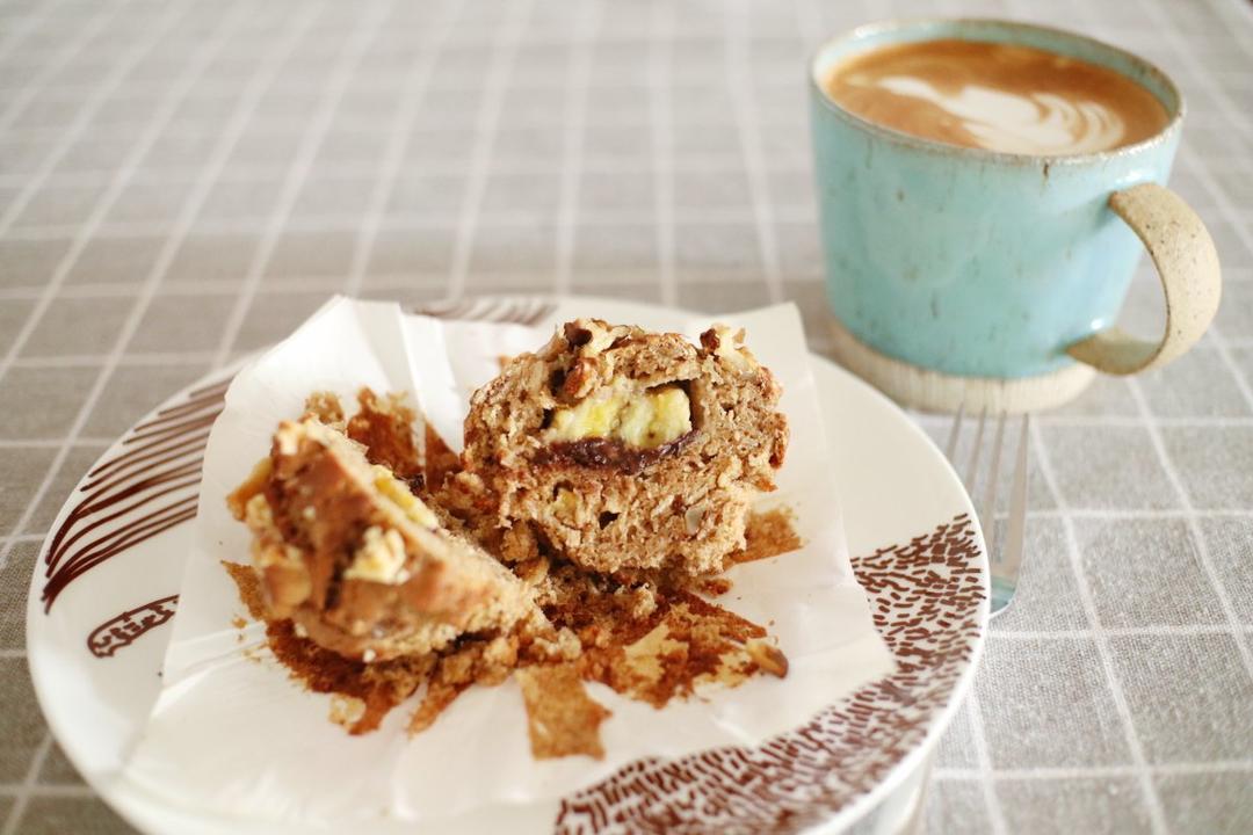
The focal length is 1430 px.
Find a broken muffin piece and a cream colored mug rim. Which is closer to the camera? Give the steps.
Broken muffin piece: pixel (629, 444), depth ≈ 29.9 cm
Cream colored mug rim: pixel (993, 153), depth ≈ 33.1 cm
Depths: 29.9 < 33.1
Closer: broken muffin piece
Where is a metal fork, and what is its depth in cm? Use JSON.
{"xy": [987, 505], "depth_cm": 33.2}
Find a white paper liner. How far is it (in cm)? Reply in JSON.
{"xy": [480, 737], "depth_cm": 26.9}
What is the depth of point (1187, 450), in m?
0.36
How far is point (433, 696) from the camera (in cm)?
27.7
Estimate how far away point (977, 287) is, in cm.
35.3
